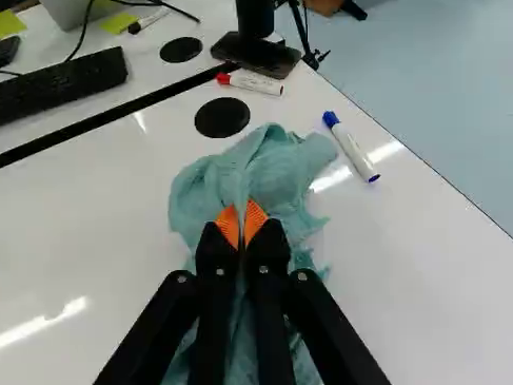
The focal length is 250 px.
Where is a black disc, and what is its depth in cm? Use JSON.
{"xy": [221, 117], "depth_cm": 40.2}
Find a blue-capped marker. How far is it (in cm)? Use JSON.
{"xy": [352, 150], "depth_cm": 33.2}
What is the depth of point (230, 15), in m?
0.574
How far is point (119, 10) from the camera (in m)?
0.635
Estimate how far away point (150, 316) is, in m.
0.104
